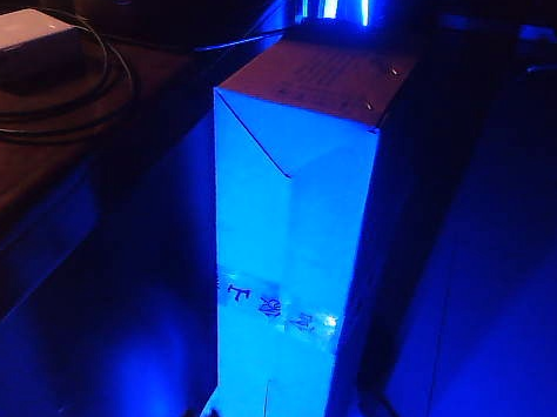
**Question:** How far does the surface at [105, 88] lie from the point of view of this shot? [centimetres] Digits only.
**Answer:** 41.6

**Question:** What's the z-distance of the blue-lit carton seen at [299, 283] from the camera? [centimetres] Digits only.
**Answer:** 42.3

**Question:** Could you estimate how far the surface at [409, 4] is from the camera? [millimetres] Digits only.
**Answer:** 701

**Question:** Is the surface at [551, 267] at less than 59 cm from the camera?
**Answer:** Nope.

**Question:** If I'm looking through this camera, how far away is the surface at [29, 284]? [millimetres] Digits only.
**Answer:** 319

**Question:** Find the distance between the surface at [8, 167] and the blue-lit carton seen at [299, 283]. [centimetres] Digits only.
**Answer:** 22.5

